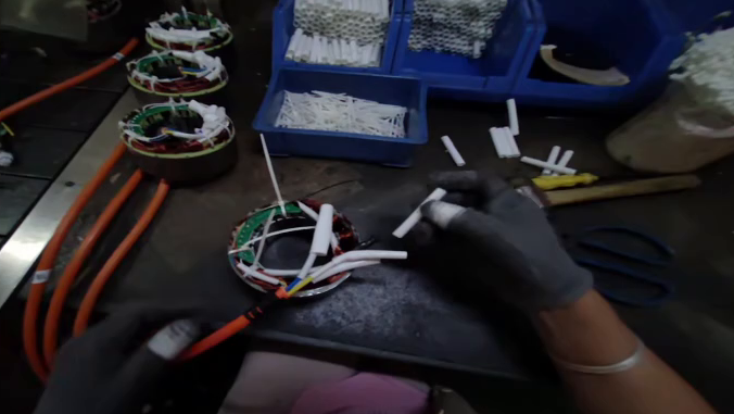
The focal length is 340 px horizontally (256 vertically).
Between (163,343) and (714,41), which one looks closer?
(163,343)

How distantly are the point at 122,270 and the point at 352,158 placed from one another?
0.307m

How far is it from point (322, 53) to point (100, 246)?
16.66 inches

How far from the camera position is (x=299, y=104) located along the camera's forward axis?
0.459 metres

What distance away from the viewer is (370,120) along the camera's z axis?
1.528ft

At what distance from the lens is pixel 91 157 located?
0.388m

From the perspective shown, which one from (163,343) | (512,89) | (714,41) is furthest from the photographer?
(512,89)

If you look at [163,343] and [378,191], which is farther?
[378,191]

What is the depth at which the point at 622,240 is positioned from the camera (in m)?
0.415

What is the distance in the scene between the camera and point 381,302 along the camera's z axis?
1.124ft

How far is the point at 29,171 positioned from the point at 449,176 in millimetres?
494

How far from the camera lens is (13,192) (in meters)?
0.364

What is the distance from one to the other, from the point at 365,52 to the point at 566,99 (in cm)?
27.7

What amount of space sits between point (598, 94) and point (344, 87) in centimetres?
32.5

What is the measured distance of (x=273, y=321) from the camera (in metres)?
0.319

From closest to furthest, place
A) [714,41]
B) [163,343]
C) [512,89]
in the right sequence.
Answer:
[163,343] → [714,41] → [512,89]

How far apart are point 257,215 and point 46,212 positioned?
279 millimetres

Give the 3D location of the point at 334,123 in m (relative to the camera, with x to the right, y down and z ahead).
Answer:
(-0.045, -0.141, 0.445)

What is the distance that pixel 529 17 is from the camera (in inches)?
18.07

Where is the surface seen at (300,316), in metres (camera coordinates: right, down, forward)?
(-0.067, 0.145, 0.325)

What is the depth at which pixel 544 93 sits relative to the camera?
48.2 centimetres

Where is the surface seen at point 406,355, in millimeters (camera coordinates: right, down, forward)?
(36, 188, 321)
